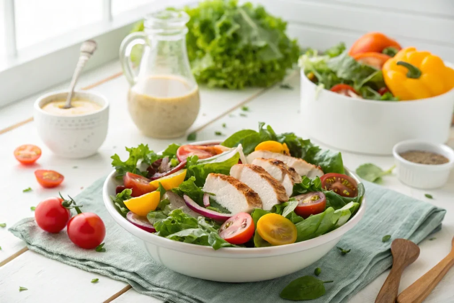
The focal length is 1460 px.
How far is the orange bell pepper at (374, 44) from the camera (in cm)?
193.2
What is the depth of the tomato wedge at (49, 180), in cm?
173.3
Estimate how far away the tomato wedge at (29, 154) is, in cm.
178.0
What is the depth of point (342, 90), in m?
1.855
